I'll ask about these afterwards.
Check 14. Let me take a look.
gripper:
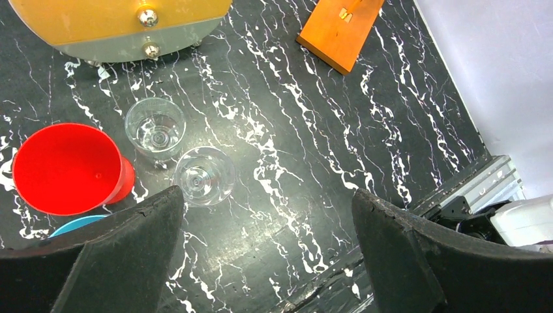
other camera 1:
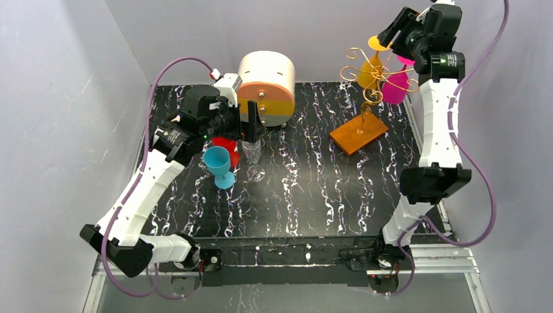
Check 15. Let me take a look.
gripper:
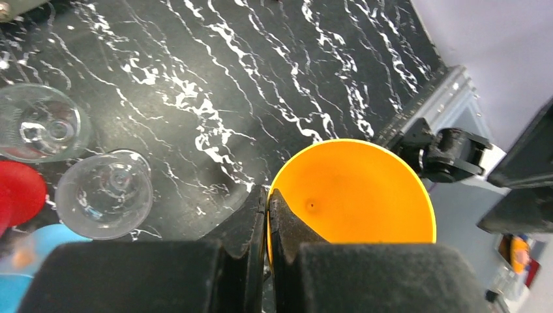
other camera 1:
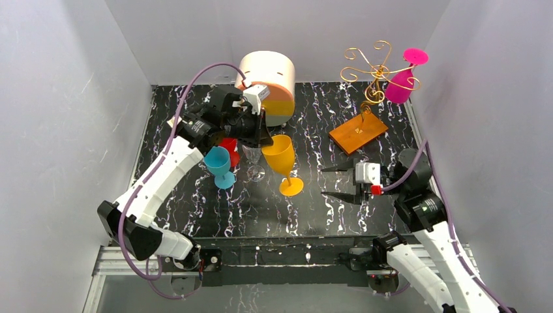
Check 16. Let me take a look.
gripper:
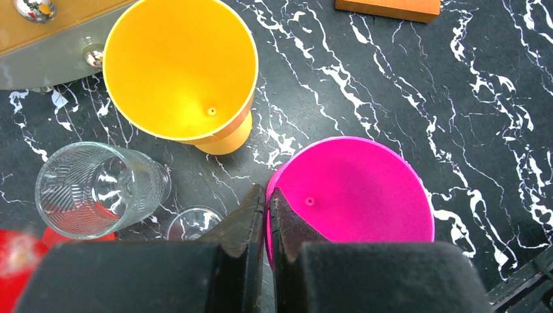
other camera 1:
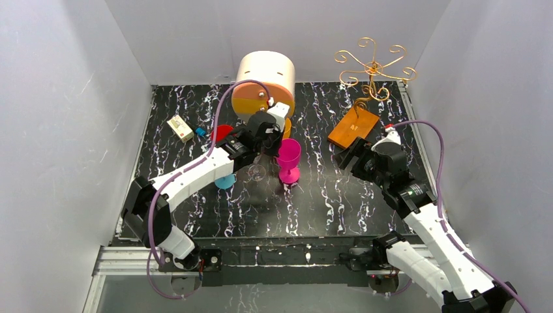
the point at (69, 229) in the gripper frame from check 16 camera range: 19.3 centimeters.
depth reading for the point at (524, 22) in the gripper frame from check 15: 52.2 centimeters.
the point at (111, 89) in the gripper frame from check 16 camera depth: 14.8 centimeters.
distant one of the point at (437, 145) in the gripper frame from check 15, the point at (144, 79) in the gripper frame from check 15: The point at (437, 145) in the gripper frame from check 15.
